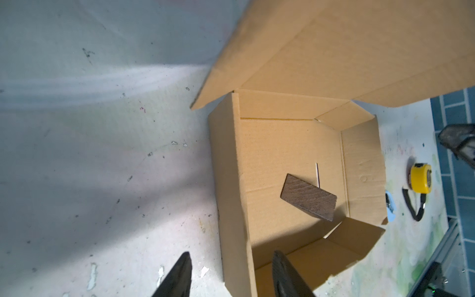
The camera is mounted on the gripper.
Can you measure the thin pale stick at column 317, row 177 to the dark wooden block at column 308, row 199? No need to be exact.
4 centimetres
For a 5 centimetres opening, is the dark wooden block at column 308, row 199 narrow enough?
yes
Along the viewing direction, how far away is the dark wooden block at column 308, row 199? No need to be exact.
20 centimetres
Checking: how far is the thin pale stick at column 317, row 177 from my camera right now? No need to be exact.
23 centimetres
